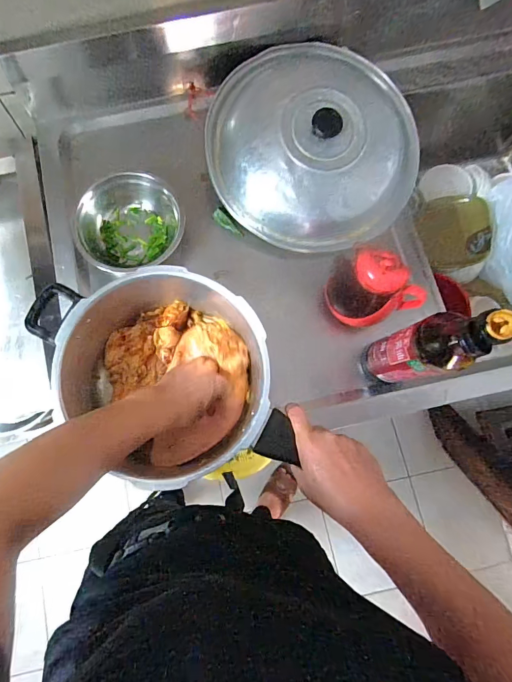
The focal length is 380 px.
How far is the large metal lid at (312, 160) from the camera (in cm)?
59.3
